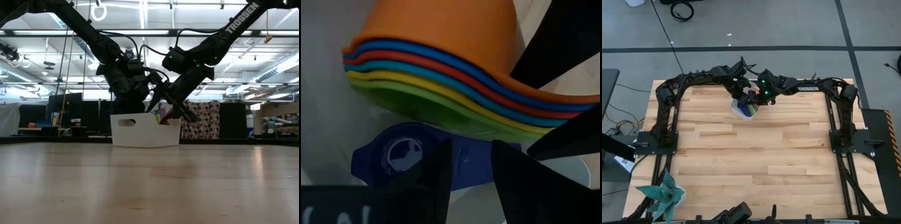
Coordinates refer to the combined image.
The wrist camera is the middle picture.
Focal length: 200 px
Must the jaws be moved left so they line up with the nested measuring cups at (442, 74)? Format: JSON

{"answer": true}

